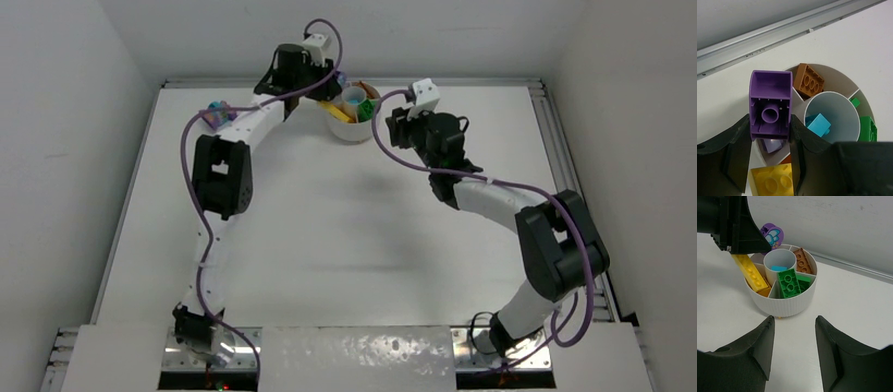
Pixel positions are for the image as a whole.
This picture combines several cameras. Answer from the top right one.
Report the depth value at the raised rail located at x=747, y=45. Tell me briefly.
Roughly 30.7 centimeters from the viewpoint.

Tell me the distance between the camera and the purple lego located at x=771, y=98. Tell me briefly.
It's about 12.5 centimeters away.

More than 1 centimeter wide: is that true of the purple lego located at x=771, y=98? (yes/no)
yes

Tell me how long the purple lego located at x=771, y=98 is, end to end. Tell me briefly.
5.8 centimeters or so.

